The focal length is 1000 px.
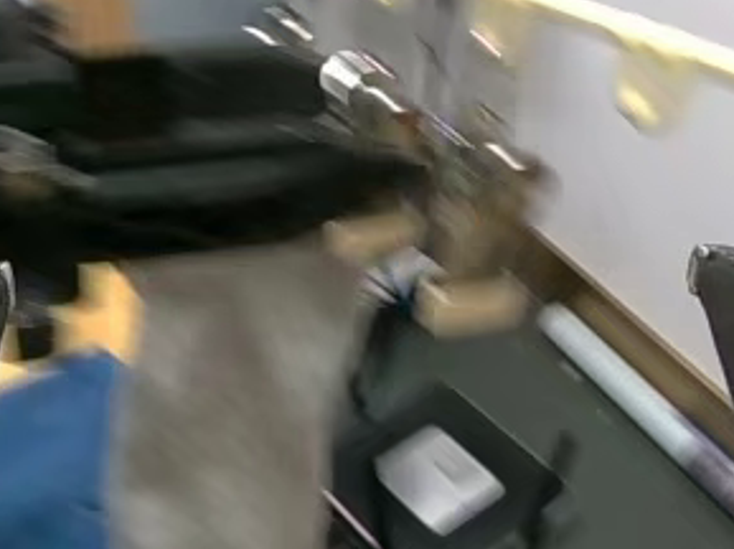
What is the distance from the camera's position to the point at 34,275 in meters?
0.187

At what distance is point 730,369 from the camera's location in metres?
0.107

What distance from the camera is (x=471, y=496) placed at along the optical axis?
1.063 m

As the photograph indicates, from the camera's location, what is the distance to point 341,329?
0.904 ft

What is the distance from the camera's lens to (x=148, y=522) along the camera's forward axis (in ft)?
1.070

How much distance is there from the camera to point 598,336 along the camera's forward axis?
51.20 inches

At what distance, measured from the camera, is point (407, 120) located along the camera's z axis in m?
0.190

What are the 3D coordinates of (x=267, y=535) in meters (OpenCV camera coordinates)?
(-0.032, 0.083, 0.326)

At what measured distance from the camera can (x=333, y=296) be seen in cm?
25.4

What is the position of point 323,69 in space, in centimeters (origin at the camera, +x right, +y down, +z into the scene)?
(-0.9, -4.1, 19.8)

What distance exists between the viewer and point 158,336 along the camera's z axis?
10.63 inches
